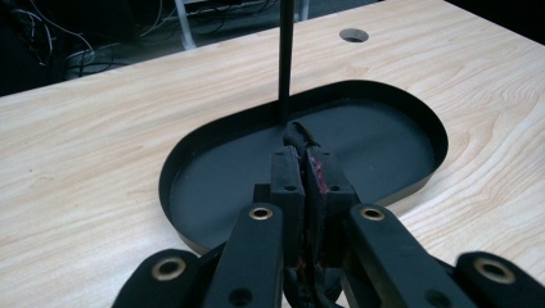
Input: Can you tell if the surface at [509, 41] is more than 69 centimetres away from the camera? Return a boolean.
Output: False
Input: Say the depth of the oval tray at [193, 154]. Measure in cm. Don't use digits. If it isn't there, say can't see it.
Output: Thirty centimetres
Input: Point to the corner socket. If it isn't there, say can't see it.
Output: can't see it
